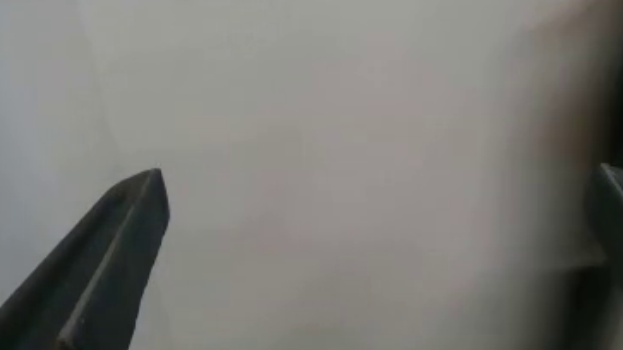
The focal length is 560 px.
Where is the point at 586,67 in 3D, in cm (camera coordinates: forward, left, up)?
(42.5, -21.2, 8.3)

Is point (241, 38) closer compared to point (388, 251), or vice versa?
point (241, 38)

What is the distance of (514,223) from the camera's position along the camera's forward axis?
0.497 m

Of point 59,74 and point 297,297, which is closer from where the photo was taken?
point 59,74

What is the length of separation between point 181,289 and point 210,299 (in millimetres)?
27

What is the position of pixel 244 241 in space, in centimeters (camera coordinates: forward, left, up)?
(43.4, 5.1, -5.1)

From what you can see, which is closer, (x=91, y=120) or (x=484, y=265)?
(x=91, y=120)

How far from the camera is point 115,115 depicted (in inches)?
14.25

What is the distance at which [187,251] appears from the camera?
0.427 m

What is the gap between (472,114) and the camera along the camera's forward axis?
42.4 cm

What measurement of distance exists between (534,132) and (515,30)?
3.69 inches

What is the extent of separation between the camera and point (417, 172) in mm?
441

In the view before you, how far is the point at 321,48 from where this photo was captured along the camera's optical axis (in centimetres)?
36.9

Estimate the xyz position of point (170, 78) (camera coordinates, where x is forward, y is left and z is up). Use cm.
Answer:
(35.6, 8.7, 6.0)

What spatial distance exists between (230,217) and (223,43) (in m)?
0.130

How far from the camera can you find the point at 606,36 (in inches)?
16.37

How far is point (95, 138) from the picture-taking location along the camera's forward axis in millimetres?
367

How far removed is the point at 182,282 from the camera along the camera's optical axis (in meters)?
0.440

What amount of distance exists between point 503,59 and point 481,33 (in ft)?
0.096

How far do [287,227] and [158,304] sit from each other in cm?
12.1

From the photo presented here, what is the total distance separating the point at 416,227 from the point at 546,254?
153 mm
